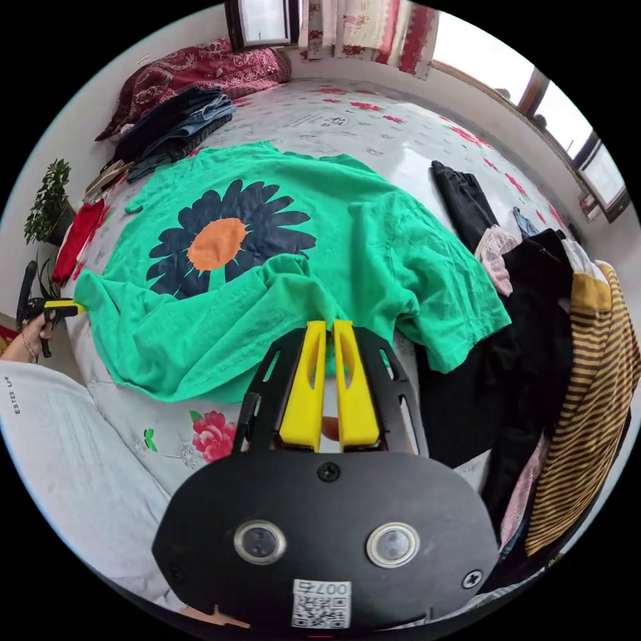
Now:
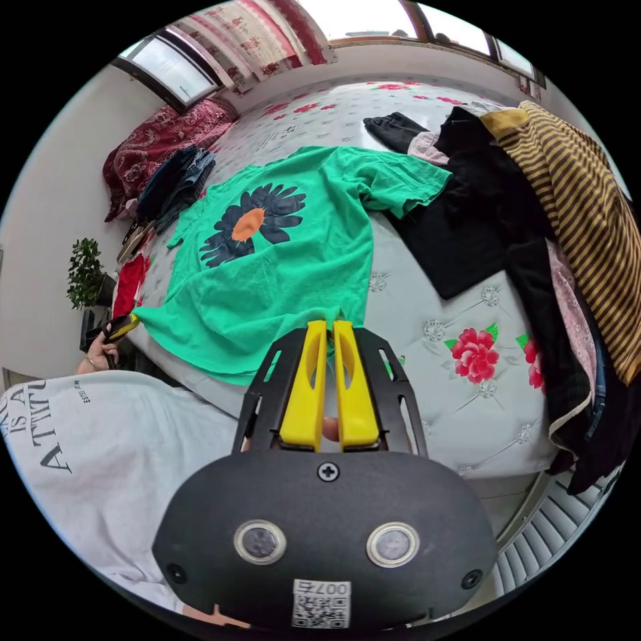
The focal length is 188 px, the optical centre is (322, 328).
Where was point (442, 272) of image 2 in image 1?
[436, 454]
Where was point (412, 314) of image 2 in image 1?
hidden
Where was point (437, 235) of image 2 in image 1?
[456, 404]
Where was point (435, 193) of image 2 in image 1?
[480, 337]
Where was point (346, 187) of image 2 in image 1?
[389, 288]
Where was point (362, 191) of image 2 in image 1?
[409, 312]
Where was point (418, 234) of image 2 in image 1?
[437, 397]
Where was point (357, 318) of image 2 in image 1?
hidden
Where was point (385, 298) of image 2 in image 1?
hidden
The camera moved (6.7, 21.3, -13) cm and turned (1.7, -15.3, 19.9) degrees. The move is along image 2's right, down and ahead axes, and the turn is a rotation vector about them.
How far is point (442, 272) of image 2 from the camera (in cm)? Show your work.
Same point in image 1: (436, 454)
Lens distortion: too large to triangulate
Estimated depth ~ 28.1 cm
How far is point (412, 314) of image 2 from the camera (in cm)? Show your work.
Same point in image 1: hidden, so can't triangulate
Estimated depth ~ 29.0 cm
